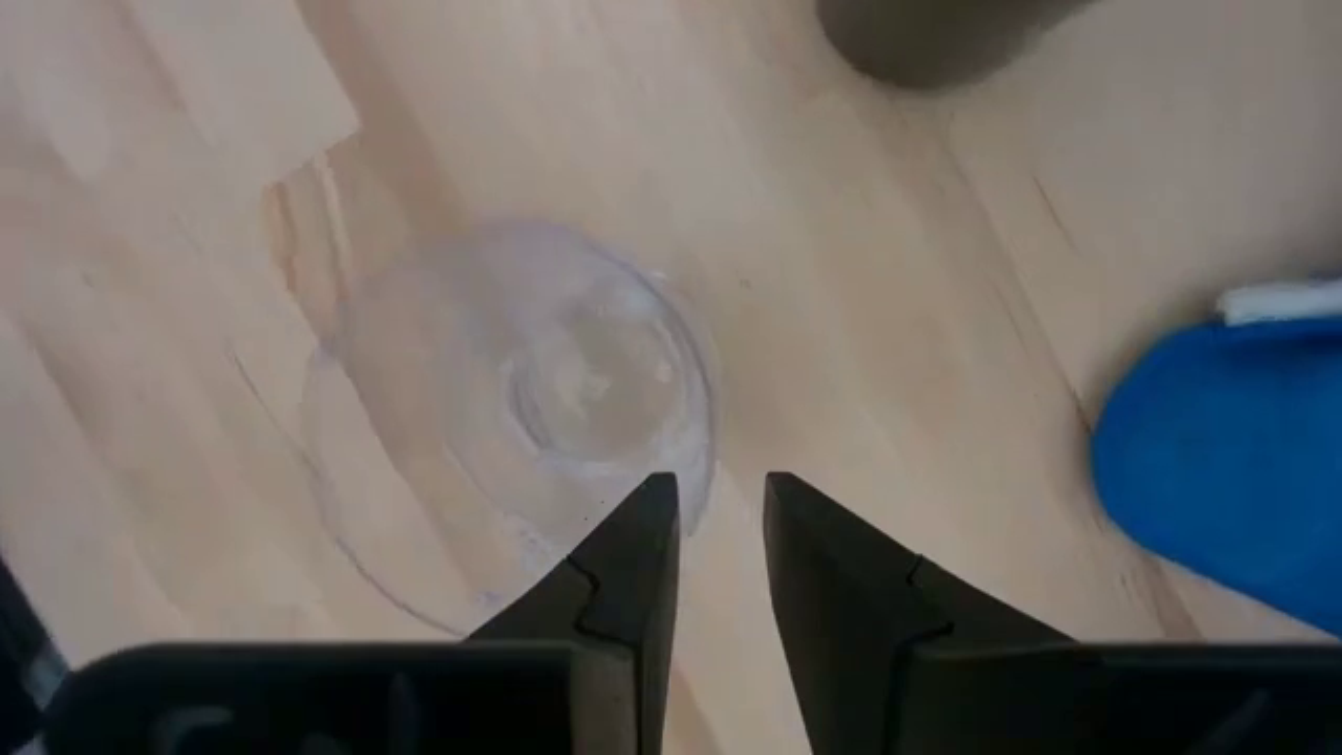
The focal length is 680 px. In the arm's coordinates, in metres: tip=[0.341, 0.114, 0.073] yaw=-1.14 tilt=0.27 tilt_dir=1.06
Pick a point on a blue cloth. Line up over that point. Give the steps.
Blue cloth: pixel (1219, 433)
Going straight down, the gripper lands at: (753, 411)
Offset right in the image ≈ 0.115 m
Offset up in the image ≈ -0.001 m
Image right, in the arm's axes = (cos(yaw), sin(yaw)) = (cos(-1.14), sin(-1.14)) = (0.418, -0.909)
Image up, in the arm's axes = (-sin(yaw), cos(yaw)) = (0.909, 0.418)
Move = offset right * image right + offset up * image up = 0.115 * (0.418, -0.909) + (-0.001) * (0.909, 0.418) = (0.047, -0.105) m
Target = tip + move = (0.341, 0.114) + (0.047, -0.105) = (0.388, 0.009) m
Distance to move = sqrt(0.047^2 + (-0.105)^2) = 0.115 m
Already lined up (within 0.02 m)? 0.115 >= 0.02, so no
